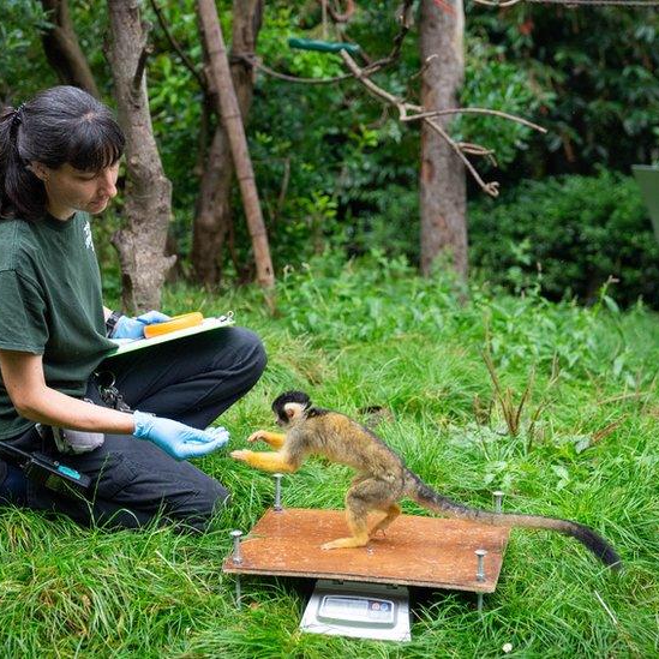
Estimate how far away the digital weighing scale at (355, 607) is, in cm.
325.2
